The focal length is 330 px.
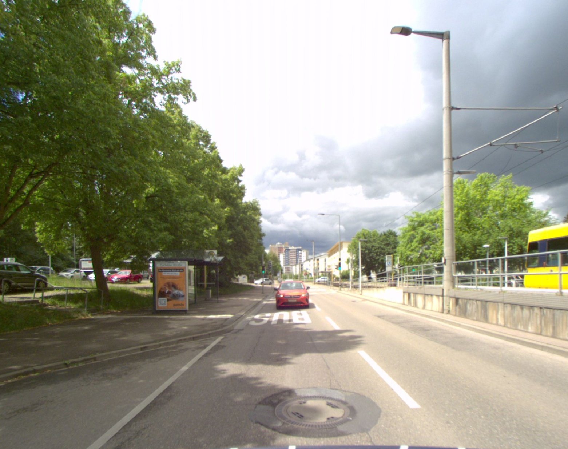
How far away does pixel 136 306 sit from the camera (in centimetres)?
1729

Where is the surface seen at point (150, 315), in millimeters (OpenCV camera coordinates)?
(-5853, 4006, 14303)

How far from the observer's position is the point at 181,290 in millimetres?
13395

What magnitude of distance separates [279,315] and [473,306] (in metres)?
8.09

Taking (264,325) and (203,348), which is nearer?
(203,348)

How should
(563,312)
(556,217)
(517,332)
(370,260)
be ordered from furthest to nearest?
1. (370,260)
2. (556,217)
3. (517,332)
4. (563,312)

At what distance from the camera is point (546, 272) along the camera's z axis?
13.4m

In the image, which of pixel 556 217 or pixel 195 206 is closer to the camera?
pixel 195 206

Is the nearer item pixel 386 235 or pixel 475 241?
pixel 475 241

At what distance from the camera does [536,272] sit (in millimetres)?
14029

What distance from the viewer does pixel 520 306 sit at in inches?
283

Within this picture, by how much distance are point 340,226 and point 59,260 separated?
33.9m

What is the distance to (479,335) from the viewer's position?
764 centimetres

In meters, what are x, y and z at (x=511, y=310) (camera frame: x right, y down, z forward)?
(5.39, 2.03, 7.46)

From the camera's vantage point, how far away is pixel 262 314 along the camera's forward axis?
1542 centimetres

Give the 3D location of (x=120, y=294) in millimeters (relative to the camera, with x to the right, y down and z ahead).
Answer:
(-9111, 3968, 18360)

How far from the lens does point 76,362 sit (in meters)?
6.39

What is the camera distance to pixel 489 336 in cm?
744

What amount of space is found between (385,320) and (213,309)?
850 centimetres

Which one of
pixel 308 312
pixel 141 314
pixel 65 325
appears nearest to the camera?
pixel 65 325

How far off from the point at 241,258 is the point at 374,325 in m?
20.7

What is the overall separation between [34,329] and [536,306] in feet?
44.4

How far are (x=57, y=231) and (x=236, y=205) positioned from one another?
1417 cm
